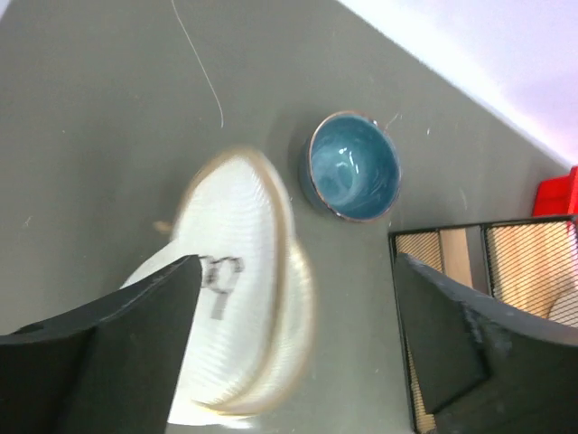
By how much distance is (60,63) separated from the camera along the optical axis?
36.3 cm

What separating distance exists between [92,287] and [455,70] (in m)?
0.670

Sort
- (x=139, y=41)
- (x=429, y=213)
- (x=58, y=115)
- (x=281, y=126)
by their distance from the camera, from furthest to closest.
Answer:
(x=429, y=213) > (x=281, y=126) > (x=139, y=41) > (x=58, y=115)

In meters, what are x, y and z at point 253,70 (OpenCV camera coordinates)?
(-0.053, -0.193, 0.462)

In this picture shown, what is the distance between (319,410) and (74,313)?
43.4 centimetres

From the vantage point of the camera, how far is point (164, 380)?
11.0 centimetres

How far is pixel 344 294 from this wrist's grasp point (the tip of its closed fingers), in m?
0.354

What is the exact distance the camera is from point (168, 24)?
0.419 m

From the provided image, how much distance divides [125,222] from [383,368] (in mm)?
392

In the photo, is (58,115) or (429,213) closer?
(58,115)

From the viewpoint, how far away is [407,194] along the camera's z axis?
0.561 meters

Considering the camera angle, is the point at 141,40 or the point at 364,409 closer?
the point at 141,40

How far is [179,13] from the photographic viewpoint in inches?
16.77

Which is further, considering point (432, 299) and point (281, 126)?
point (281, 126)

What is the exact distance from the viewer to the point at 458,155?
629 mm

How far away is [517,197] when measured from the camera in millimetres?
694

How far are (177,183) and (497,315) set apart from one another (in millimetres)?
372

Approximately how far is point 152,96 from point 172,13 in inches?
4.41

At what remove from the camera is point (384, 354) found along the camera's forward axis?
1.651 ft

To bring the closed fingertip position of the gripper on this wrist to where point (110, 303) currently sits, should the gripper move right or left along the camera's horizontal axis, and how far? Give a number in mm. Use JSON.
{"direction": "left", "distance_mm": 49}

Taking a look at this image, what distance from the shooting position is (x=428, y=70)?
0.620 metres

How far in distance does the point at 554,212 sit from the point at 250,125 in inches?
23.74

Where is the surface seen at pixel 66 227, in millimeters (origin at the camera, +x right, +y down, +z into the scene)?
(-227, 10, 348)

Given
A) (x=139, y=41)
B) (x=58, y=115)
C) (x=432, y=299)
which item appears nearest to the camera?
(x=432, y=299)

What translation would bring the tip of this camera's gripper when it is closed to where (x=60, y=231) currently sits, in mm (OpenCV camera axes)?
(-232, -5, 196)

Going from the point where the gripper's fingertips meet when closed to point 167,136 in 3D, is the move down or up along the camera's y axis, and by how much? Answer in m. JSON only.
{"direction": "up", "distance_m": 0.112}

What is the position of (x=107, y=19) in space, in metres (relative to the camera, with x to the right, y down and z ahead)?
(-0.208, -0.221, 0.389)
